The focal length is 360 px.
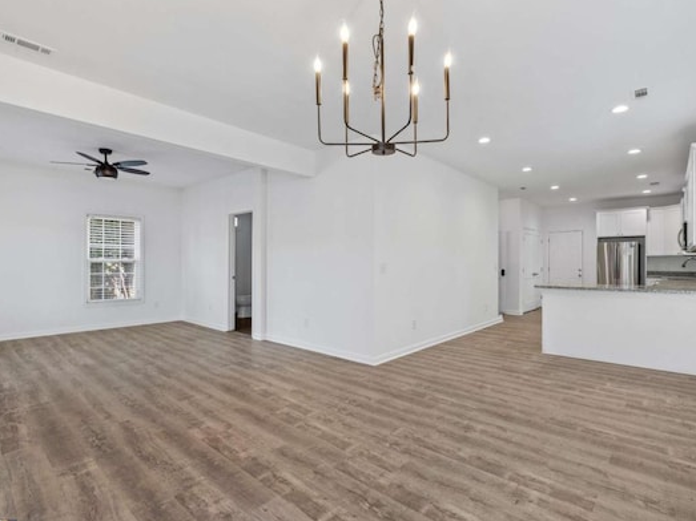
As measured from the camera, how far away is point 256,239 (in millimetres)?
5912

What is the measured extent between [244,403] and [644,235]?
27.7ft

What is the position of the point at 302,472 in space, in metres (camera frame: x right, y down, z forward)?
(-0.27, 1.30, 2.22)

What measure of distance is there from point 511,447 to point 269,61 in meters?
3.36

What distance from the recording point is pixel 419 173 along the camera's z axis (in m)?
5.25

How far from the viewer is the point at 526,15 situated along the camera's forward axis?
226 centimetres

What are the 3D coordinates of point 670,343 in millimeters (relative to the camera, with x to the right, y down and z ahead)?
(3713, 959, 4065)

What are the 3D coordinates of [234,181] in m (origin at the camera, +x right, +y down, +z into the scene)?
(-2.03, -1.42, 6.62)

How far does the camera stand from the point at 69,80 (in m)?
3.14

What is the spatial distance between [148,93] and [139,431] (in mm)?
2944

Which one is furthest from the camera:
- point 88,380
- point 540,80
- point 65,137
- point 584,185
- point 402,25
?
point 584,185

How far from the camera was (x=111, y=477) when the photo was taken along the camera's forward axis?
7.24 ft

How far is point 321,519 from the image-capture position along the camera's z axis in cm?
182

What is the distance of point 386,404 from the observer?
10.6 feet

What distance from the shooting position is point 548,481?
6.76ft

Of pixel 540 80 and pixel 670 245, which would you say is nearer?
pixel 540 80

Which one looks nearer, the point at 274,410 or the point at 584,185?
the point at 274,410

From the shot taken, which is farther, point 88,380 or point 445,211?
point 445,211

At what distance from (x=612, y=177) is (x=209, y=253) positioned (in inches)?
302

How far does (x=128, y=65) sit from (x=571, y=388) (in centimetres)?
494

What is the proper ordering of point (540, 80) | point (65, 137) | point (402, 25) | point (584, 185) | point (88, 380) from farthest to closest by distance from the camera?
1. point (584, 185)
2. point (65, 137)
3. point (88, 380)
4. point (540, 80)
5. point (402, 25)

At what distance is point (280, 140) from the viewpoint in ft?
15.5

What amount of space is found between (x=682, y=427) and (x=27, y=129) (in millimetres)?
7277
